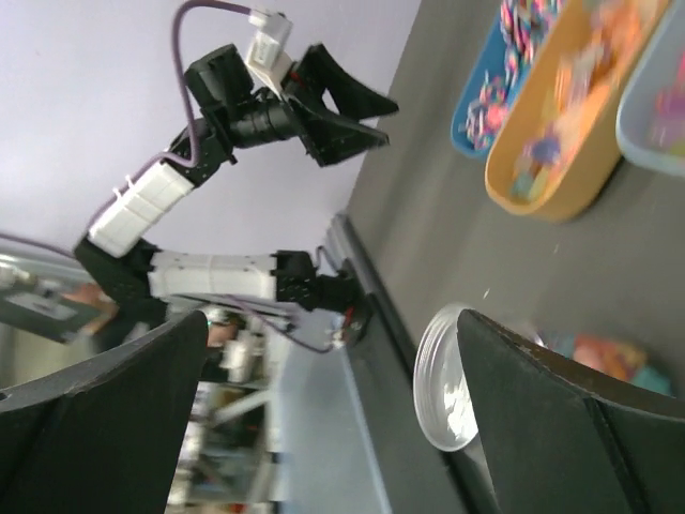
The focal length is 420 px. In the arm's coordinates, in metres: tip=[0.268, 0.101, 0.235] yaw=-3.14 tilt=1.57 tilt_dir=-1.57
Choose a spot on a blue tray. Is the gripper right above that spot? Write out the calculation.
Blue tray: at (490, 61)
Spot straight below the gripper: right of the picture
Offset right in the picture ≈ 0.002 m
Offset up in the picture ≈ 0.365 m
Picture right, in the arm's axes = (cos(yaw), sin(yaw)) = (cos(-3.14), sin(-3.14)) = (-1.000, -0.002)
Picture up, in the arm's axes = (-sin(yaw), cos(yaw)) = (0.002, -1.000)
Move = offset right × picture right + offset up × picture up = 0.002 × (-1.000, -0.002) + 0.365 × (0.002, -1.000) = (-0.001, -0.365) m
New position = tip + move = (0.268, 0.101) + (-0.001, -0.365) = (0.267, -0.264) m
Length of the move = √((-0.001)² + (-0.365)²) = 0.365 m
Lined up (within 0.02 m)? 0.365 ≥ 0.02, so no
